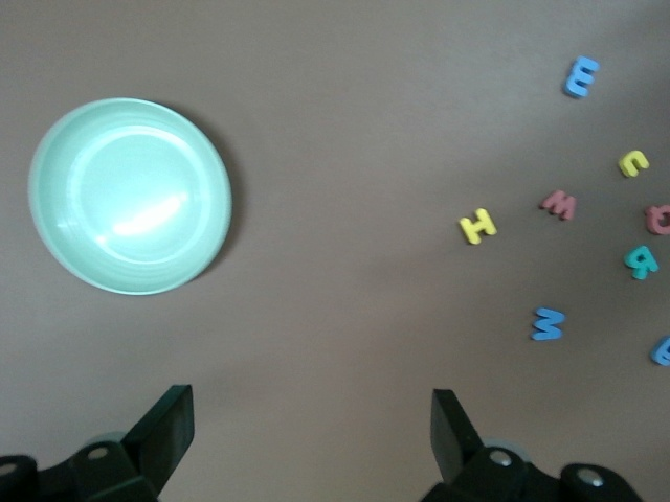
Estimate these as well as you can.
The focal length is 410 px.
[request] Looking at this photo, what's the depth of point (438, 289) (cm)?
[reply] About 46.3 centimeters.
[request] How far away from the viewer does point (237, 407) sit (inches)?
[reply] Depth: 18.7 inches.
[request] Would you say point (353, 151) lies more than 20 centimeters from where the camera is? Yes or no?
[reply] yes
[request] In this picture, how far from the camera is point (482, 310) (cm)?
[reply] About 46.9 centimeters from the camera.
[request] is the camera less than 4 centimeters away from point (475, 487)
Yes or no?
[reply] no
